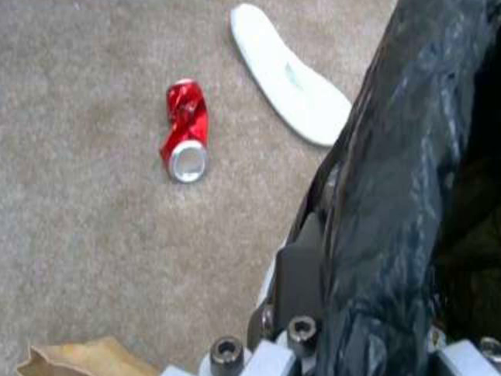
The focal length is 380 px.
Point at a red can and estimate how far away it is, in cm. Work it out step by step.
Pixel: (185, 133)
Edge pixels: (169, 130), (208, 132)
Size in the image = √((208 - 169)² + (132 - 130)²) = 39 px
True size ≈ 5.5 cm
Depth = focal length · true size / size in the image = 380 · 5.5 / 39 = 53.6 cm
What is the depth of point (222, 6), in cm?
70.0
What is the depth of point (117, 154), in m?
0.54
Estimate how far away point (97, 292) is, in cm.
46.1
